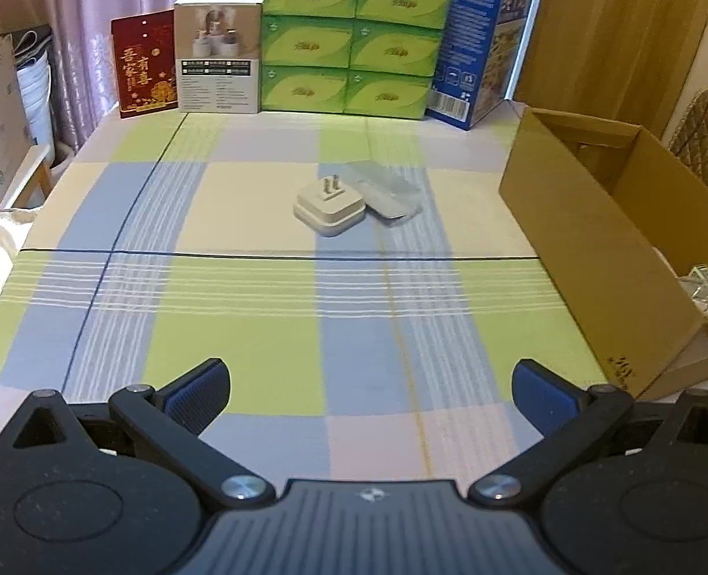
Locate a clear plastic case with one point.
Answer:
[383,188]

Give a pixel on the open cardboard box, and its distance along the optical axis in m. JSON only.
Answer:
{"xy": [590, 231], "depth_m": 0.369}

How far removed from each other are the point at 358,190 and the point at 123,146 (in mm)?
351

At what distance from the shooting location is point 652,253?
0.290 meters

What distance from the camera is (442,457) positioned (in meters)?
0.303

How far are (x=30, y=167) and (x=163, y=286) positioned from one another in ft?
3.583

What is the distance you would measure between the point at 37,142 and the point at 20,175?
0.297 meters

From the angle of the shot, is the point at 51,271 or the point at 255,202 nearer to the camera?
the point at 51,271

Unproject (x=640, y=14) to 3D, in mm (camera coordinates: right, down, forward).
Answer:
(611, -577, 641)

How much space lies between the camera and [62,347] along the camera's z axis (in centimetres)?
32.3

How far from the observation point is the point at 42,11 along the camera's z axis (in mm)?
1028

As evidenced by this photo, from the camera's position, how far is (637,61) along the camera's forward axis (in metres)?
0.733

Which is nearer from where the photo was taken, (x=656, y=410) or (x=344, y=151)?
(x=656, y=410)

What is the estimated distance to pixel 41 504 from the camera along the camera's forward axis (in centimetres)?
4.9

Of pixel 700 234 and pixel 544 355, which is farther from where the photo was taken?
pixel 700 234

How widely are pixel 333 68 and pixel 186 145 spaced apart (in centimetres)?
24.5

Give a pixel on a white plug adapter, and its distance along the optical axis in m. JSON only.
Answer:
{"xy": [329, 206], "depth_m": 0.449}

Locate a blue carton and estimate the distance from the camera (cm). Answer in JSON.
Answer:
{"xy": [488, 45], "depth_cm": 55.6}

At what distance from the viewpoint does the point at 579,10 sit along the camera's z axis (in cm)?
64.3

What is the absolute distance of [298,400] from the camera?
327mm

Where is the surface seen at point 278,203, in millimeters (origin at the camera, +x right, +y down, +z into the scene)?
(-87, -96, 488)
